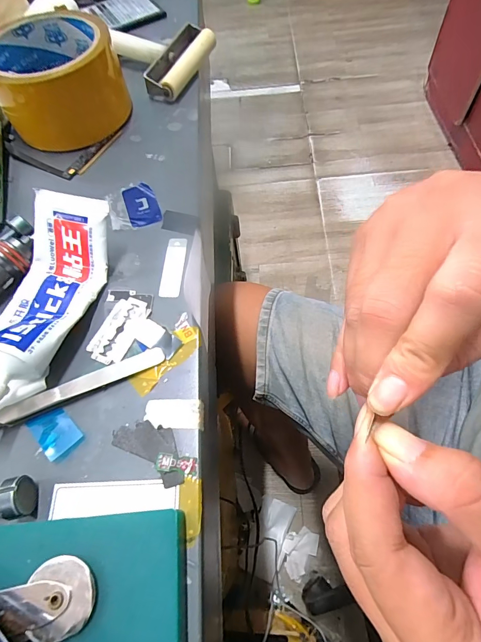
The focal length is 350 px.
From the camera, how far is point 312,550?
0.735 meters

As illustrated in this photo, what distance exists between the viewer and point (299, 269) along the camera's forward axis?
110.1 centimetres

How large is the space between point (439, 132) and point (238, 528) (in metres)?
1.495

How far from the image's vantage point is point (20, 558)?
0.446 feet

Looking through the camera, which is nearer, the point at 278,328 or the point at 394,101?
the point at 278,328

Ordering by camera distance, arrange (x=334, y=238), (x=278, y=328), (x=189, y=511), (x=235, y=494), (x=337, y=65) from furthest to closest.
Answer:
(x=337, y=65) > (x=334, y=238) > (x=235, y=494) > (x=278, y=328) > (x=189, y=511)

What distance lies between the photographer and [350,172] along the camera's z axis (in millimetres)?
1291

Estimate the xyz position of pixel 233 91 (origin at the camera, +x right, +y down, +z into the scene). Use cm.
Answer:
(-2.9, -98.0, 161.3)

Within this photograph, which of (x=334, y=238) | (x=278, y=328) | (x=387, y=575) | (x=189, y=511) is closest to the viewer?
(x=387, y=575)

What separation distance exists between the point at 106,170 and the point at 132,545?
0.832 ft

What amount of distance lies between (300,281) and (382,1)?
7.002 ft

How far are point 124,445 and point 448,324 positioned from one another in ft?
0.497

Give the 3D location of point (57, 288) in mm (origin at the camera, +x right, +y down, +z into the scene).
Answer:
(-107, -18, 210)

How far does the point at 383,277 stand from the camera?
0.469ft

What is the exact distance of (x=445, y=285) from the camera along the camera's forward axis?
0.117 metres

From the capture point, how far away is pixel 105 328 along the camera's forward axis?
20.7 centimetres

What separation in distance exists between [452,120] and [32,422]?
58.95 inches

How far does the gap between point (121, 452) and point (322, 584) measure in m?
0.722

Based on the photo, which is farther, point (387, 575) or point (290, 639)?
point (290, 639)

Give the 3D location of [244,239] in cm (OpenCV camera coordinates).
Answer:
(1.3, -25.9, 117.5)

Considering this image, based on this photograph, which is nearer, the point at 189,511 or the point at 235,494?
the point at 189,511

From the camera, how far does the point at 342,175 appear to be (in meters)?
1.286

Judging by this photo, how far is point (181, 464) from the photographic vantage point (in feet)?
0.543
